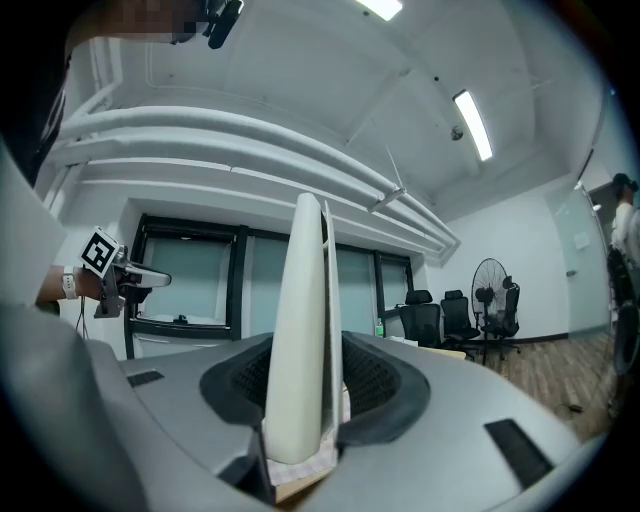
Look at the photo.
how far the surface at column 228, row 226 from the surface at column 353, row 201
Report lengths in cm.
Just about 110 cm.
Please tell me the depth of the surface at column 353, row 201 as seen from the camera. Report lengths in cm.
127 cm from the camera.
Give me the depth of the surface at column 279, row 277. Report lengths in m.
Roughly 1.37 m.
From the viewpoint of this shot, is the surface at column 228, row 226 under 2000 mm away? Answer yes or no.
yes
